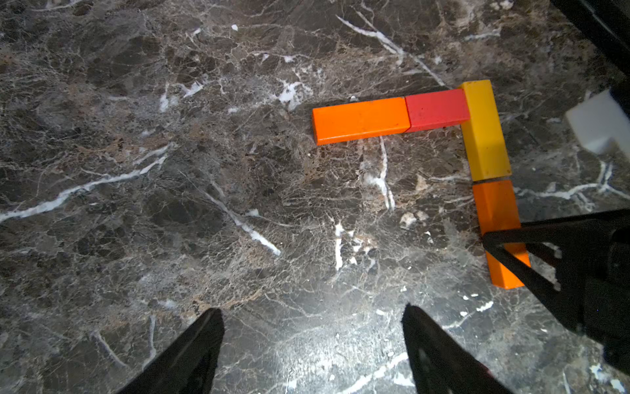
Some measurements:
the yellow bar at (484,141) lateral side relative to the gripper: Right.
the orange block at (346,122) target offset from fingertips: Right: 3.4 centimeters, up: 5.0 centimeters and forward: 14.4 centimeters.
up/down move to align with the yellow bar at (484,141) (tool frame): Up: 3.3 centimeters.
gripper approach offset of the yellow bar at (484,141): 14.4 centimeters.
